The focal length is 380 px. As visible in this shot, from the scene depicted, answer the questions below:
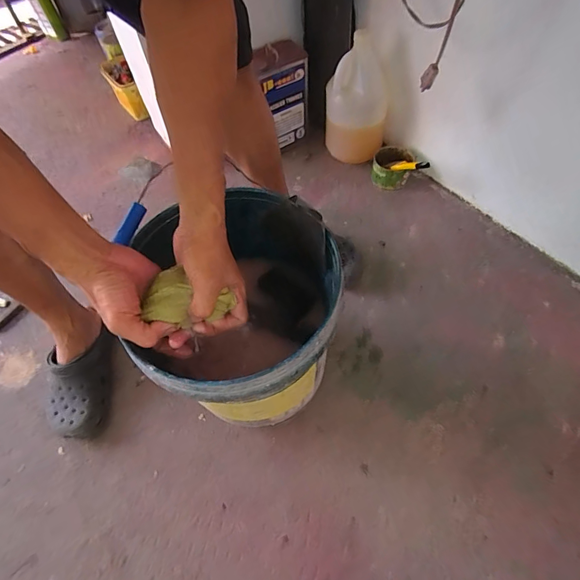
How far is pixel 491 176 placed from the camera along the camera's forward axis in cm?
89.4

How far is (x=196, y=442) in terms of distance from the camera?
68.8cm

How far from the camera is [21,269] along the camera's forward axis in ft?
1.933

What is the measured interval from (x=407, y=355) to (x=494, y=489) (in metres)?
0.260

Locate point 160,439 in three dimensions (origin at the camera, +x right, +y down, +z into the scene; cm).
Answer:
(-23.9, 27.5, 69.1)

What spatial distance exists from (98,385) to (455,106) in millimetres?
998

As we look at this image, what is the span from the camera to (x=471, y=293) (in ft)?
2.697

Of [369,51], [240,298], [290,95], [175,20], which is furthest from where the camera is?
[290,95]

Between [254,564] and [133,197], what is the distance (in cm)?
94.7

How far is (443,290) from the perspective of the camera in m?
0.829

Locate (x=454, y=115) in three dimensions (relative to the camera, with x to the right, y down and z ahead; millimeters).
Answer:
(395, -420, 904)

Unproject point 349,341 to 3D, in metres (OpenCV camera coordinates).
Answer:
(0.123, 0.106, 0.774)

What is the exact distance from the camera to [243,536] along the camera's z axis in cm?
60.8

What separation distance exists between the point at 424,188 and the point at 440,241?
0.203 meters

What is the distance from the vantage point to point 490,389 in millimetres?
701

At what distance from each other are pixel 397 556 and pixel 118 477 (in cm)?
48.3

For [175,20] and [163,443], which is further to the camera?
[163,443]

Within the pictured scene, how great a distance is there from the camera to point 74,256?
0.382 metres

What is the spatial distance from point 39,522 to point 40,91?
150.0 centimetres

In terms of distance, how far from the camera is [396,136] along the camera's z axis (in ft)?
3.391

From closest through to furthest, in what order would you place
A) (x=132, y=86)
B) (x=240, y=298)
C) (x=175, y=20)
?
(x=175, y=20), (x=240, y=298), (x=132, y=86)

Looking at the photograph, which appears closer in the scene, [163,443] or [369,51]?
[163,443]

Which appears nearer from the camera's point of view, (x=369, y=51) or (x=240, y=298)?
(x=240, y=298)
